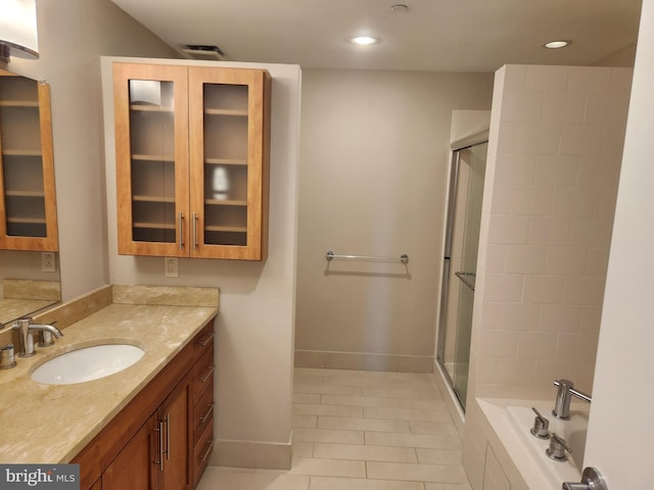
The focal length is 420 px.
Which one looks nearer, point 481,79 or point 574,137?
point 574,137

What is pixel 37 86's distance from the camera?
1.73 metres

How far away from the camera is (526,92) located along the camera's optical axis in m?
2.06

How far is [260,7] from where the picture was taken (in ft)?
7.30

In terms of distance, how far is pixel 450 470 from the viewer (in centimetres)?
244

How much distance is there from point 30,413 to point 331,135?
109 inches

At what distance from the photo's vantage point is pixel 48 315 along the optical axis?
1802 millimetres

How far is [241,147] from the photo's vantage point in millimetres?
2076

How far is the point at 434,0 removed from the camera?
6.81ft

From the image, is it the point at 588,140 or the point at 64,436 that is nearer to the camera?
the point at 64,436

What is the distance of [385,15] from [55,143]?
1762 millimetres

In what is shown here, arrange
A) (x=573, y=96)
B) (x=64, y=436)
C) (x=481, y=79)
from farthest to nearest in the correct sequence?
(x=481, y=79) → (x=573, y=96) → (x=64, y=436)

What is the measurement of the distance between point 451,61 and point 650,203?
2.66m

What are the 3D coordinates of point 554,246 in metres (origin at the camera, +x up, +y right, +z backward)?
(-0.01, 1.16, -2.15)

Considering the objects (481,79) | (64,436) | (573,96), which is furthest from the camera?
(481,79)

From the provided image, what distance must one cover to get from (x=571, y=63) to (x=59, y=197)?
3.34m

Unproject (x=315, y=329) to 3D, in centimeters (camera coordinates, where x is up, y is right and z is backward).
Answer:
(-74, -10, -369)

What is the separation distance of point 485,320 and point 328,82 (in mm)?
2224

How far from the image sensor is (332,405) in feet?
10.2

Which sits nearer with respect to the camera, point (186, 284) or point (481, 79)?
point (186, 284)

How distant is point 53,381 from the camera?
1.60 meters

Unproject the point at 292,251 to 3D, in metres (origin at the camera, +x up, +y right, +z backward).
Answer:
(-0.04, -0.18, -2.26)

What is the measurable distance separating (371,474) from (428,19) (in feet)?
8.40
